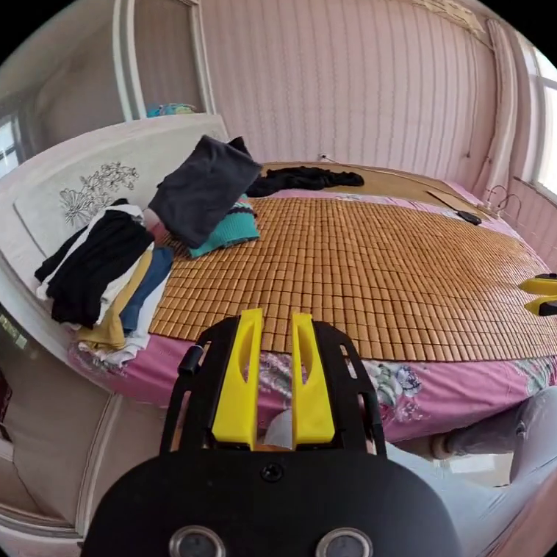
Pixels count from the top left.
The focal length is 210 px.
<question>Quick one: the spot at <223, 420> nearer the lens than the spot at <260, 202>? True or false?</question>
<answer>True.</answer>
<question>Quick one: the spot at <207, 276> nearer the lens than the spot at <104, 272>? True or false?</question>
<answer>False.</answer>
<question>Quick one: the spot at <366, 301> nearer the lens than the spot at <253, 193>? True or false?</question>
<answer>True.</answer>
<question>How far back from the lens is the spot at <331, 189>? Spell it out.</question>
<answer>One thousand ninety-seven millimetres.</answer>
